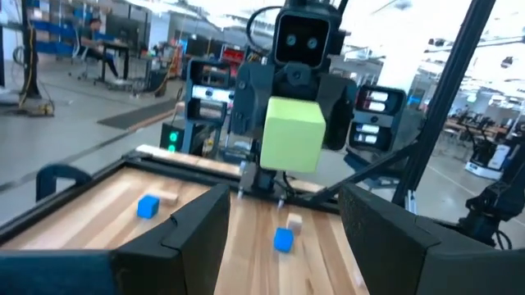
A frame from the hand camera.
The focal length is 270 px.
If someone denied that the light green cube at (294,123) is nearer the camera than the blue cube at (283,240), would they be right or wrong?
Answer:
Wrong.
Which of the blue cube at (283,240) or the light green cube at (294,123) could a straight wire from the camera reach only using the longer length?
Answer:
The blue cube.
